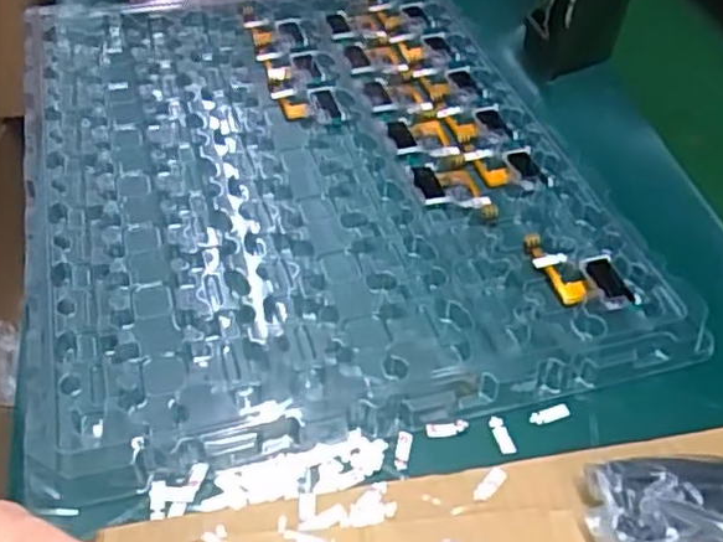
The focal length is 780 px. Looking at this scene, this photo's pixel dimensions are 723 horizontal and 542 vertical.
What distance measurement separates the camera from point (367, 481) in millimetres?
313

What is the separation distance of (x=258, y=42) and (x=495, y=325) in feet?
0.932

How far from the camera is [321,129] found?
1.543ft

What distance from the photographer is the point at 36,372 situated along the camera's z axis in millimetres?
324

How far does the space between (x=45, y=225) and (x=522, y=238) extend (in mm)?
246

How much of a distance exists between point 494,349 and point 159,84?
27.6cm

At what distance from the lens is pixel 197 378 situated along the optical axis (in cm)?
33.7

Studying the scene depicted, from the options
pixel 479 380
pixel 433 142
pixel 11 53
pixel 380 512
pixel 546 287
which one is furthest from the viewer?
pixel 11 53

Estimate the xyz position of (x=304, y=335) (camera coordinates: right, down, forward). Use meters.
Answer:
(-0.027, 0.030, 0.360)

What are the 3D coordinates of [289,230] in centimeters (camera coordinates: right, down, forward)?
(-3.8, -2.1, 40.3)

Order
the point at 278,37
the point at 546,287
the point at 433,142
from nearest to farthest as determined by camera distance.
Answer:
the point at 546,287
the point at 433,142
the point at 278,37

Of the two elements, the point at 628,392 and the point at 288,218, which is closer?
the point at 628,392

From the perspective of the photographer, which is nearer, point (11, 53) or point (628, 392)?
point (628, 392)

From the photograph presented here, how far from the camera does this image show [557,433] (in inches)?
13.22

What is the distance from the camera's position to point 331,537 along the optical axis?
29.1 cm

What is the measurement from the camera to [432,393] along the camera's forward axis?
1.100ft

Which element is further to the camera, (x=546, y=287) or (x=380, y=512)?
(x=546, y=287)

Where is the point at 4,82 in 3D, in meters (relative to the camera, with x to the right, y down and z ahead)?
(-0.342, -0.181, 0.717)

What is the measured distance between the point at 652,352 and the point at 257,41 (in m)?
0.336

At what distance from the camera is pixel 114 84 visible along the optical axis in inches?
19.16

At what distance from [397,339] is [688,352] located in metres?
0.131

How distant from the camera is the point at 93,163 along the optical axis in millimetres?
434

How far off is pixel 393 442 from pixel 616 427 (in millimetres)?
96
